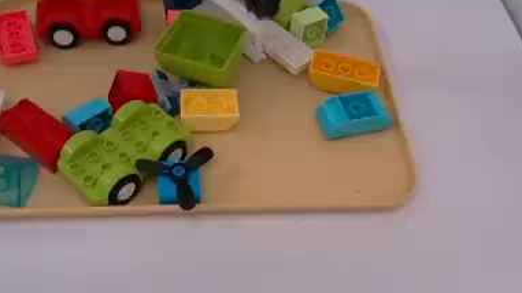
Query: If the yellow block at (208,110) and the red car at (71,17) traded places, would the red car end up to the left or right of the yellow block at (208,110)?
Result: right
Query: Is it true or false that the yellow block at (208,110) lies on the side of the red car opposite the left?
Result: true
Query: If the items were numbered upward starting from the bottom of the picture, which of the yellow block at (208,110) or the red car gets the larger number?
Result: the red car
